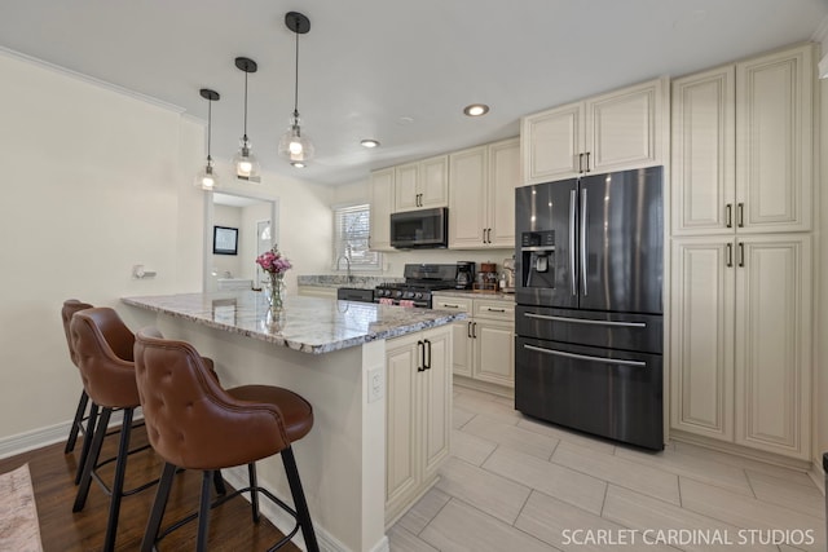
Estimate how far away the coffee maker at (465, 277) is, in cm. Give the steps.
Endpoints: (465, 261), (465, 289)
True size ≈ 32.1 cm
Size in pixels = 289 - 261 = 28 px
Focal length ≈ 340 px
Depth = focal length * true size / size in pixels = 340 * 32.1 / 28 = 389.8 cm
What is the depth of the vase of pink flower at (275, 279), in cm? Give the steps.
Endpoints: (265, 251), (282, 309)
True size ≈ 34.5 cm
Size in pixels = sqrt((282 - 265)^2 + (309 - 251)^2) = 60 px
Depth = focal length * true size / size in pixels = 340 * 34.5 / 60 = 195.5 cm
